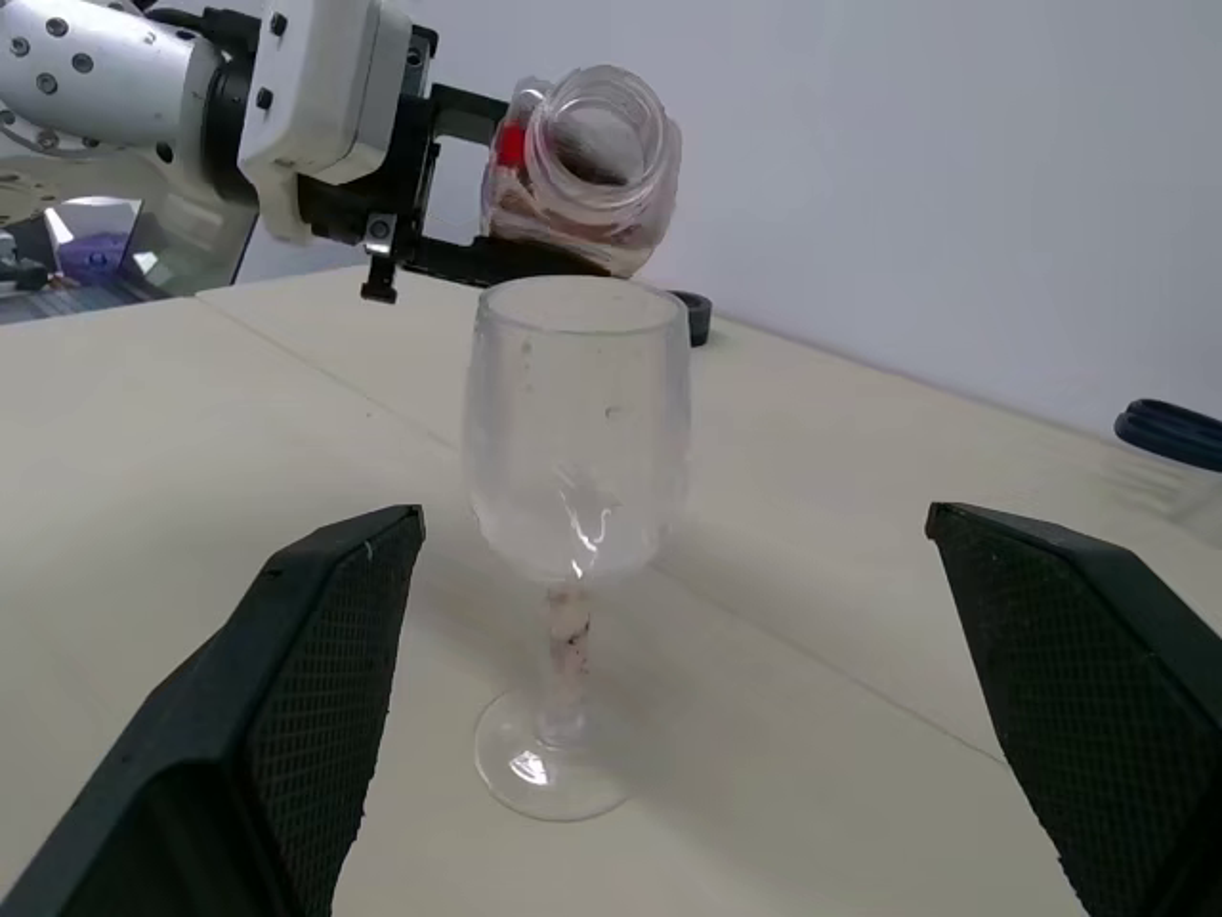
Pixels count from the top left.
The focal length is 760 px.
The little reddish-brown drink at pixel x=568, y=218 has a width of 5 cm.
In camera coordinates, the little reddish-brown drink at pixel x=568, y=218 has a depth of 22 cm.
